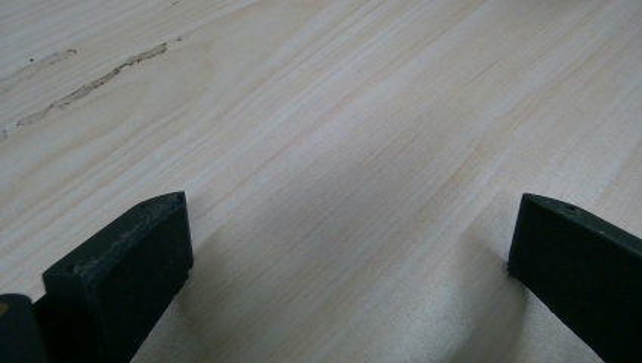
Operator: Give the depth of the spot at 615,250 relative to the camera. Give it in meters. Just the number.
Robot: 0.061
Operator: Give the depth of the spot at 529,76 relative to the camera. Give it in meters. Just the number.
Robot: 0.136
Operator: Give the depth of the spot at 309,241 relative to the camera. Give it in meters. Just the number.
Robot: 0.104
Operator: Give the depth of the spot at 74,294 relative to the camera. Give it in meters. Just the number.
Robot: 0.050
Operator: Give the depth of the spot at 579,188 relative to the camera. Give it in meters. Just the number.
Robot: 0.113
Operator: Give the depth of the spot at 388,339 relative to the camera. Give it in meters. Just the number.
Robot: 0.092
